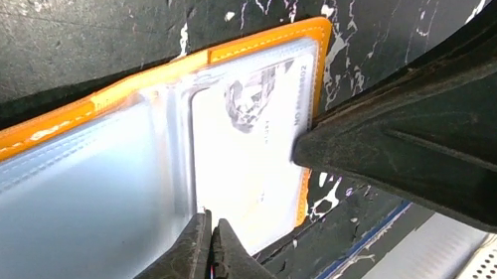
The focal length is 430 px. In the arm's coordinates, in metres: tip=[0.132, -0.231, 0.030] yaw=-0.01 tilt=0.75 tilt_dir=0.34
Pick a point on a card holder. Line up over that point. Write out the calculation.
Card holder: pixel (36, 214)
Spot straight below the gripper: (193, 207)
Offset right in the image ~ -0.051 m
Offset up in the image ~ 0.025 m
Image right, in the arm's axes = (cos(yaw), sin(yaw)) = (cos(-0.01), sin(-0.01)) = (1.000, -0.010)
Image up, in the arm's axes = (-sin(yaw), cos(yaw)) = (0.010, 1.000)
Move = offset right * image right + offset up * image up = -0.051 * (1.000, -0.010) + 0.025 * (0.010, 1.000) = (-0.051, 0.026) m
Goal = tip + move = (0.132, -0.231) + (-0.051, 0.026) = (0.081, -0.205) m
Distance to move = sqrt((-0.051)**2 + 0.026**2) = 0.057 m
Lined up before moving (within 0.02 m)? 0.057 >= 0.02, so no
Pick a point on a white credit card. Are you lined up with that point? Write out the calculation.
White credit card: pixel (251, 110)
Spot straight below the gripper: (193, 207)
Offset right in the image ~ 0.028 m
Offset up in the image ~ 0.029 m
Image right, in the arm's axes = (cos(yaw), sin(yaw)) = (cos(-0.01), sin(-0.01)) = (1.000, -0.010)
Image up, in the arm's axes = (-sin(yaw), cos(yaw)) = (0.010, 1.000)
Move = offset right * image right + offset up * image up = 0.028 * (1.000, -0.010) + 0.029 * (0.010, 1.000) = (0.028, 0.029) m
Goal = tip + move = (0.132, -0.231) + (0.028, 0.029) = (0.160, -0.202) m
Distance to move = sqrt(0.028**2 + 0.029**2) = 0.040 m
Lined up (within 0.02 m)? 0.040 >= 0.02, so no
